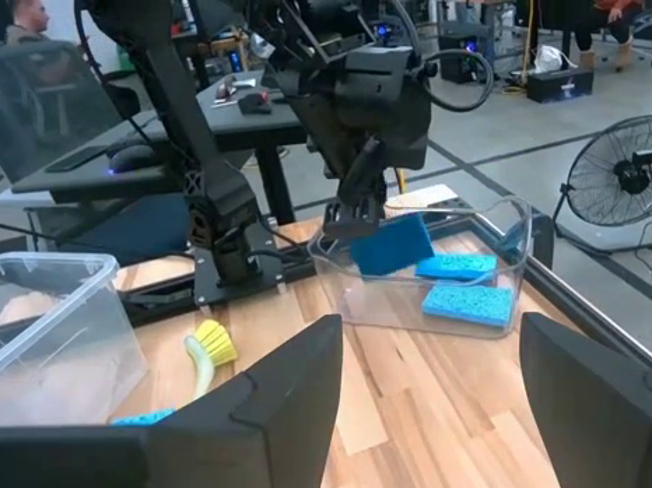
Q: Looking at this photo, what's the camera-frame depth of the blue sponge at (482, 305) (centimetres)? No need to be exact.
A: ~54 centimetres.
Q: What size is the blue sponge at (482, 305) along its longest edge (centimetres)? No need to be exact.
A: ~10 centimetres.
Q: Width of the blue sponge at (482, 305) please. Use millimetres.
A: ~40 millimetres.
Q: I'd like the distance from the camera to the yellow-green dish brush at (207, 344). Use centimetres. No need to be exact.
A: ~53 centimetres.
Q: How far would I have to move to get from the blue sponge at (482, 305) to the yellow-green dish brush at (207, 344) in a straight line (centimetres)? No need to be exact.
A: ~32 centimetres.
